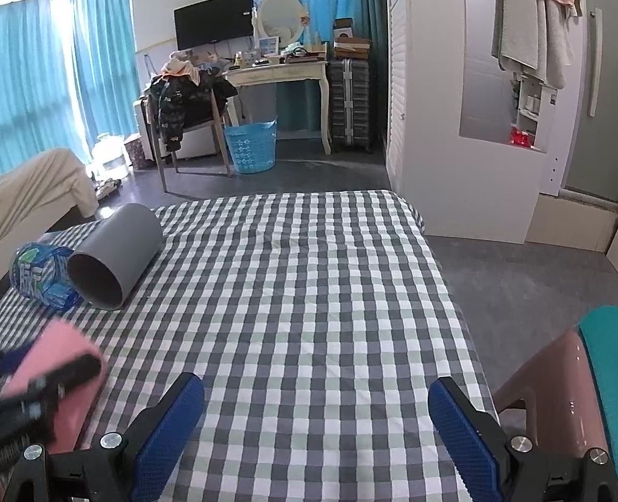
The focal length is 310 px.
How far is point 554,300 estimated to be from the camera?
894mm

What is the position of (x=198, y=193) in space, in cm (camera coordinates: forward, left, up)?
(183.5, 68.6, 37.0)

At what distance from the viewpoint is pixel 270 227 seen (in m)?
0.345

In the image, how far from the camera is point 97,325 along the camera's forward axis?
9.52 inches

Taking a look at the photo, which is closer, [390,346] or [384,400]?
[384,400]

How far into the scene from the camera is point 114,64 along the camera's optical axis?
2.395 m

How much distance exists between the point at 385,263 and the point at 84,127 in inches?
156.44

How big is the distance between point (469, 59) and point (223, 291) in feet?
3.659

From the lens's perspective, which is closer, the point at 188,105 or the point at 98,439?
the point at 98,439

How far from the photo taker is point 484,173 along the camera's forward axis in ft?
3.408

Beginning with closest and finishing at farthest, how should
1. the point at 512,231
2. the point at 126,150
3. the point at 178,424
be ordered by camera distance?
the point at 178,424 → the point at 512,231 → the point at 126,150

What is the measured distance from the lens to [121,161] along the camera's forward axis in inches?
96.18

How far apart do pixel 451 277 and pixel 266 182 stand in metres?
1.243

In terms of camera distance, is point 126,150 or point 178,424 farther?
point 126,150

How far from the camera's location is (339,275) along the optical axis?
27.4cm

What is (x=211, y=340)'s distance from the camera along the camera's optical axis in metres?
0.222

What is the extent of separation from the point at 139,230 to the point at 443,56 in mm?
1045

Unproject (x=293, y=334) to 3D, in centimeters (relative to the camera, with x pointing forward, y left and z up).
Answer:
(22.3, 1.1, -6.1)

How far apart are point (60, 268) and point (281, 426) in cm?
27.4

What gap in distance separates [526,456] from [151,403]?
213mm

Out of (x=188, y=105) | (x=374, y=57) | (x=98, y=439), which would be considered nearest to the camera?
(x=98, y=439)

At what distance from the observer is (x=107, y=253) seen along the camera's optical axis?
0.233m

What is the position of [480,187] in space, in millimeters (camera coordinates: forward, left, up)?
(1074, -662, 268)
